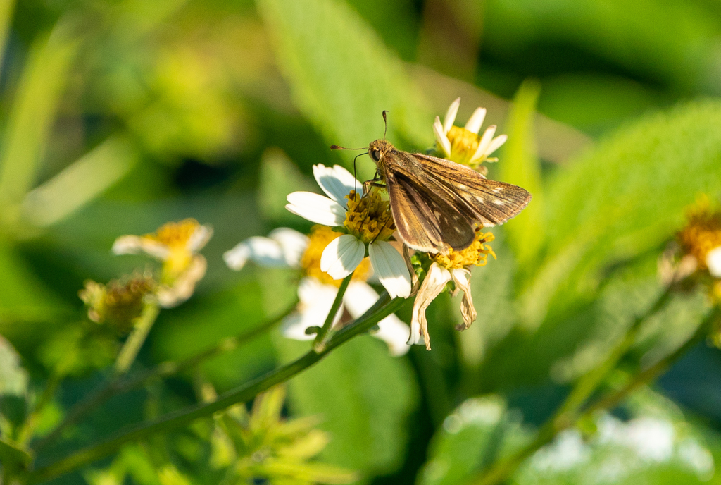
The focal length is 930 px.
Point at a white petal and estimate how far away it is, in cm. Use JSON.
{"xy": [386, 326], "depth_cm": 11.4}
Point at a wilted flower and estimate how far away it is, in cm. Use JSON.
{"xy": [316, 282], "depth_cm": 11.7}
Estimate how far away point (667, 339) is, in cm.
13.8
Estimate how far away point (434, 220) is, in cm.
9.5
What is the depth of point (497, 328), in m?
0.136
